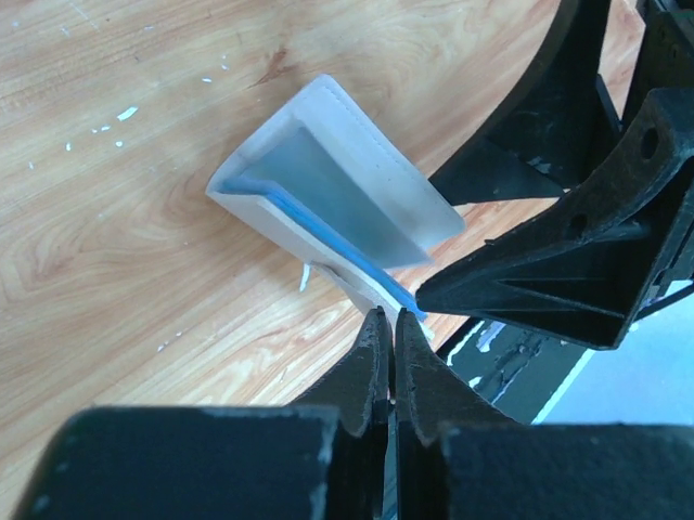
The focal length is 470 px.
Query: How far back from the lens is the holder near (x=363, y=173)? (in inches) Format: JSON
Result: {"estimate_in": 8.3}
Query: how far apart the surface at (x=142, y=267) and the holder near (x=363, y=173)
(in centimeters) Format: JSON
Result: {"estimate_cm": 10.7}
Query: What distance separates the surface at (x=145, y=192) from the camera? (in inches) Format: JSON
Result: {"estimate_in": 8.5}
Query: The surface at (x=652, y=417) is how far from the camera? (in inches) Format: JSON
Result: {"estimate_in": 20.4}
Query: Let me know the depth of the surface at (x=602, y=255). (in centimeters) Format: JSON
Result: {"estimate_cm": 15.0}
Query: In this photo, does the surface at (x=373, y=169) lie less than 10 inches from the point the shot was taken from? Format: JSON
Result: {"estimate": true}
